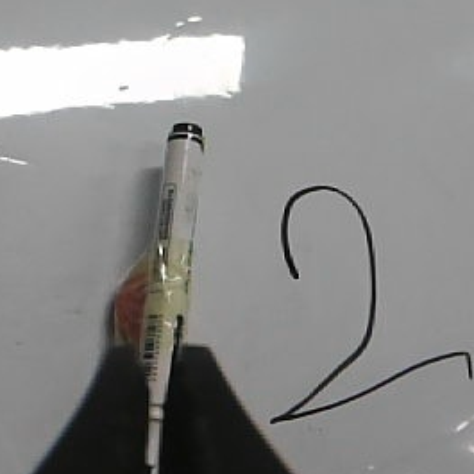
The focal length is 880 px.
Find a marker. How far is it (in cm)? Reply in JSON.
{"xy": [169, 283], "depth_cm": 33.3}
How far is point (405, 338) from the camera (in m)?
0.377
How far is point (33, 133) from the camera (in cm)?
34.9
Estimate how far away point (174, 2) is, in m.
0.403
